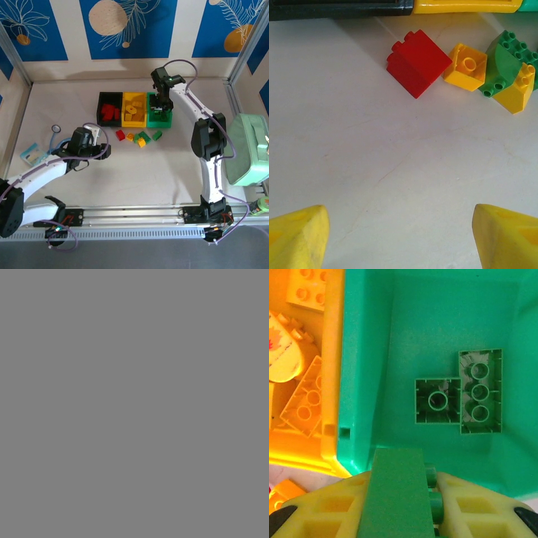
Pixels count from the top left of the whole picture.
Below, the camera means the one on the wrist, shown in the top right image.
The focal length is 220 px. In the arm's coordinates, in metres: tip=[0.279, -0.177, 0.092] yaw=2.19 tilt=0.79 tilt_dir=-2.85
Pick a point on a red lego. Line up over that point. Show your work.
Red lego: at (418, 62)
Spot straight below the gripper: (368, 208)
Gap right in the picture ≈ 0.031 m
Gap up in the picture ≈ 0.108 m
Picture right, in the arm's axes = (cos(yaw), sin(yaw)) = (cos(2.19), sin(2.19)) = (-0.580, 0.814)
Picture up, in the arm's axes = (-sin(yaw), cos(yaw)) = (-0.814, -0.580)
Move = gap right × picture right + gap up × picture up = 0.031 × (-0.580, 0.814) + 0.108 × (-0.814, -0.580) = (-0.106, -0.037) m
New position = tip + move = (0.279, -0.177) + (-0.106, -0.037) = (0.173, -0.214) m
Length of the move = √((-0.106)² + (-0.037)²) = 0.112 m
Lined up before moving (within 0.02 m)? 0.112 ≥ 0.02, so no
